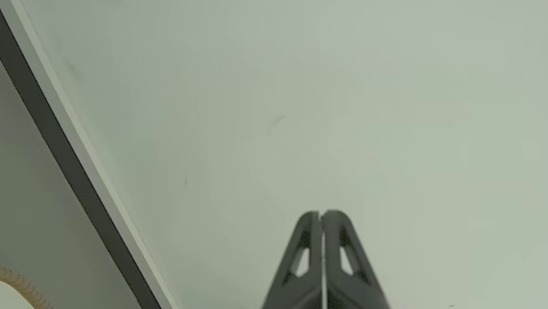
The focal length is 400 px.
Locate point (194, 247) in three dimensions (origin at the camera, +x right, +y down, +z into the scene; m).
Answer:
(-0.143, 0.168, 0.722)

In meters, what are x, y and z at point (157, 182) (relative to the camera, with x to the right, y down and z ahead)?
(-0.191, 0.047, 0.675)

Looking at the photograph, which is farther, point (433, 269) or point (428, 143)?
point (433, 269)

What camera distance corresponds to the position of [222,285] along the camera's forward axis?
0.752 metres

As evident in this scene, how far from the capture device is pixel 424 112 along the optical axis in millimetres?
549

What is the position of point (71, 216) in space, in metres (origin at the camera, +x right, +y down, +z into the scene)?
(-0.337, 0.105, 0.687)

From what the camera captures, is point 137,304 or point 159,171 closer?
point 159,171

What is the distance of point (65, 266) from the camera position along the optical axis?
653 millimetres

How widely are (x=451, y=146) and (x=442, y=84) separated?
0.310ft

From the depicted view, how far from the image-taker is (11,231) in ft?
1.893

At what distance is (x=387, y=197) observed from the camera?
61.4cm

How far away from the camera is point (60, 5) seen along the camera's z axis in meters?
0.576

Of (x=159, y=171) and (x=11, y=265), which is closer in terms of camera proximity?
(x=11, y=265)

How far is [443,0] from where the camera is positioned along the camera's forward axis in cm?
48.9

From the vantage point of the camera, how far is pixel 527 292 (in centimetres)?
64.5

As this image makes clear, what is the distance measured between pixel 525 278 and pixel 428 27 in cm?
46.3

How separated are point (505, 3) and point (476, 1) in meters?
0.035

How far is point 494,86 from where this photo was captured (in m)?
0.518

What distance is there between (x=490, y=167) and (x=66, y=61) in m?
0.638

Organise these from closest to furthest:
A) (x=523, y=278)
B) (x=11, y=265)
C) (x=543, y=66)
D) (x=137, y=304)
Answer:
1. (x=543, y=66)
2. (x=11, y=265)
3. (x=523, y=278)
4. (x=137, y=304)

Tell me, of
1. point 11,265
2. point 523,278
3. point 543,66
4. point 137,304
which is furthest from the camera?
point 137,304

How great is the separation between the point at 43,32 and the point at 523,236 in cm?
78.8

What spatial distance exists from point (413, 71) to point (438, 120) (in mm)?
79
